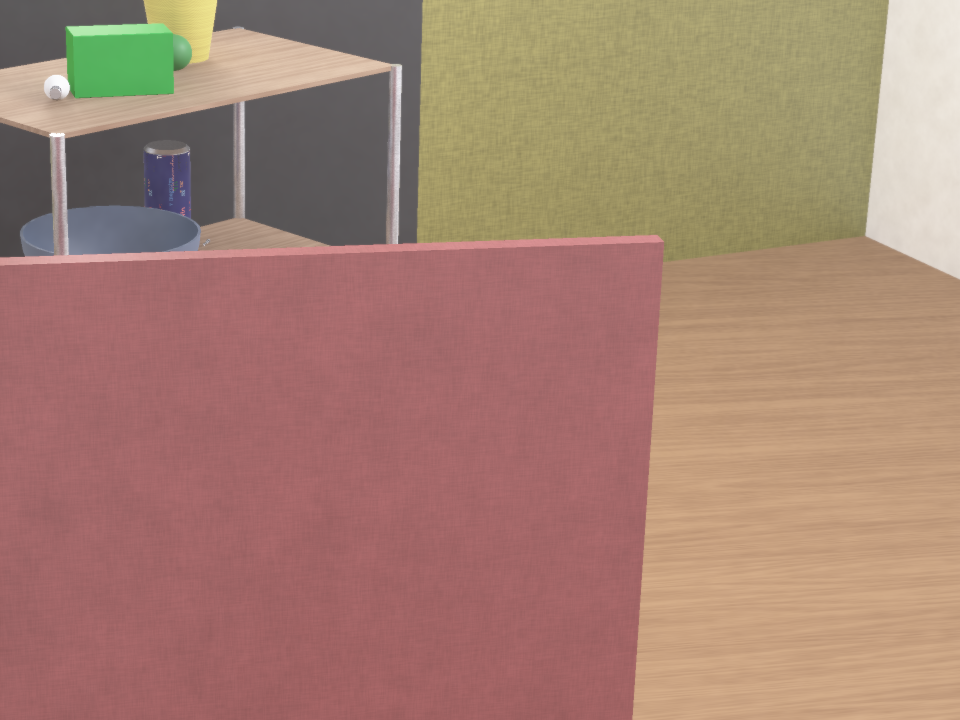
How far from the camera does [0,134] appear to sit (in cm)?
267.2

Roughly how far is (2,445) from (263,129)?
1095mm

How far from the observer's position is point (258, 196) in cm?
277.3

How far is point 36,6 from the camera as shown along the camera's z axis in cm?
262.7

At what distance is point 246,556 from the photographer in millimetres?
1798

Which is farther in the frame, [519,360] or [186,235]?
[186,235]

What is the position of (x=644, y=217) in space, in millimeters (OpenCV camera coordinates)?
(416, -360, 5404)

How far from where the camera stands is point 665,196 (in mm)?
5413

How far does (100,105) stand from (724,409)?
2530 mm

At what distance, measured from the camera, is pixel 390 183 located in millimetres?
2459

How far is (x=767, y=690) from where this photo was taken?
11.142 ft

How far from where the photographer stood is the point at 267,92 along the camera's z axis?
7.475 feet

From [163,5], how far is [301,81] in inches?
7.10

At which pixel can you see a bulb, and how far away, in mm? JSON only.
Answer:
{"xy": [56, 87], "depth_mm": 2184}

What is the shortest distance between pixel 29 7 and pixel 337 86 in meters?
0.398

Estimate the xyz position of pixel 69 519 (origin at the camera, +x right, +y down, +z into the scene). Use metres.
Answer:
(-0.336, 0.131, 1.752)

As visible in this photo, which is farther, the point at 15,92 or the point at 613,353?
the point at 15,92

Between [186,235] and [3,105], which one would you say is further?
[186,235]
